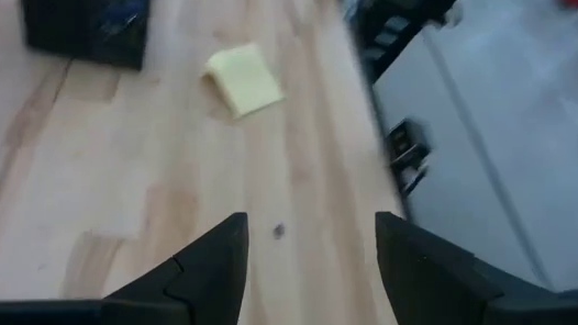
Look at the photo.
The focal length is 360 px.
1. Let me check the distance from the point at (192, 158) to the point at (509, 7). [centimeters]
509.1
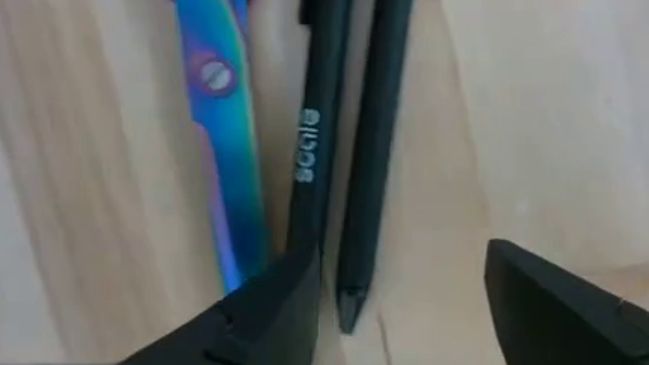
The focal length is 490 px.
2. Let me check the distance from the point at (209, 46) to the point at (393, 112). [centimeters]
4.9
